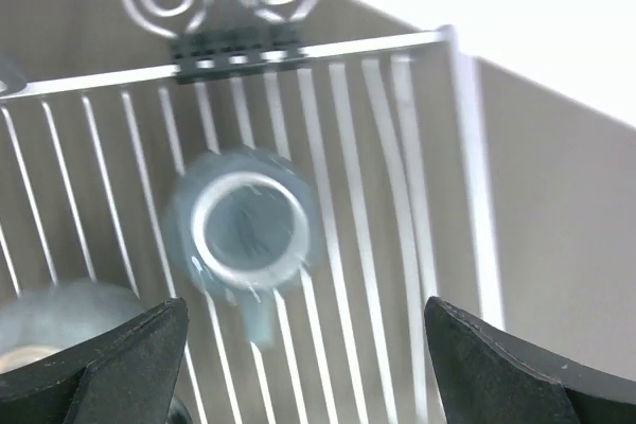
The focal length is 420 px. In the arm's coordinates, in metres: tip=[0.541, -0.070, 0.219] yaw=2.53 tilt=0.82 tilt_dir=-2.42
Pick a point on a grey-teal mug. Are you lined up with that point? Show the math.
Grey-teal mug: at (246, 228)
Going straight down, the gripper lands at: (284, 291)
Gap right in the picture ≈ -0.017 m
Gap up in the picture ≈ 0.028 m
Picture right, in the arm's axes = (cos(yaw), sin(yaw)) = (cos(2.53), sin(2.53)) = (-0.819, 0.574)
Picture up, in the arm's axes = (-sin(yaw), cos(yaw)) = (-0.574, -0.819)
Move = gap right · picture right + gap up · picture up = -0.017 · (-0.819, 0.574) + 0.028 · (-0.574, -0.819) = (-0.002, -0.033) m
Goal = tip + move = (0.541, -0.070) + (-0.002, -0.033) = (0.539, -0.103) m
Length of the move = √((-0.002)² + (-0.033)²) = 0.033 m
Lined up (within 0.02 m)? 0.033 ≥ 0.02, so no
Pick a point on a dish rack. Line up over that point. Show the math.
Dish rack: at (360, 48)
Going straight down, the gripper lands at: (284, 291)
Gap right in the picture ≈ 0.066 m
Gap up in the picture ≈ 0.145 m
Picture right, in the arm's axes = (cos(yaw), sin(yaw)) = (cos(2.53), sin(2.53)) = (-0.819, 0.574)
Picture up, in the arm's axes = (-sin(yaw), cos(yaw)) = (-0.574, -0.819)
Move = gap right · picture right + gap up · picture up = 0.066 · (-0.819, 0.574) + 0.145 · (-0.574, -0.819) = (-0.137, -0.081) m
Goal = tip + move = (0.541, -0.070) + (-0.137, -0.081) = (0.404, -0.151) m
Length of the move = √((-0.137)² + (-0.081)²) = 0.159 m
Already lined up (within 0.02 m)? 0.159 ≥ 0.02, so no
